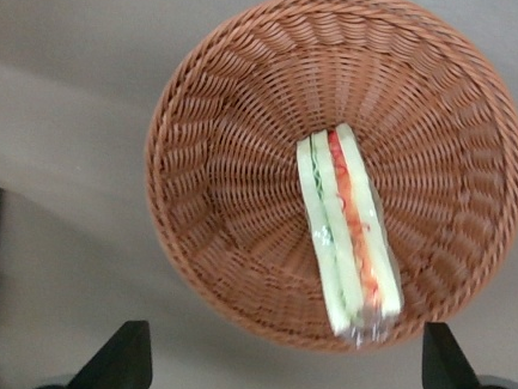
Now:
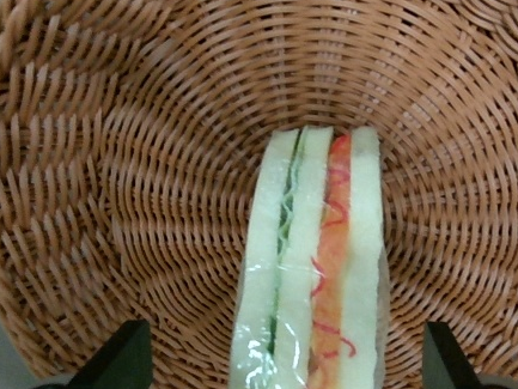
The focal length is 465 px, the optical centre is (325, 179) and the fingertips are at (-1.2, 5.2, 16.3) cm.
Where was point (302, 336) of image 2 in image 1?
[344, 229]
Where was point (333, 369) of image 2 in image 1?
[362, 238]
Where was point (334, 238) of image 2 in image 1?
[343, 181]
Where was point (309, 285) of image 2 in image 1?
[339, 206]
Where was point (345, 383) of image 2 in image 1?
[369, 243]
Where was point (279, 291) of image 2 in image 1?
[326, 213]
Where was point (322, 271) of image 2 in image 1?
[343, 198]
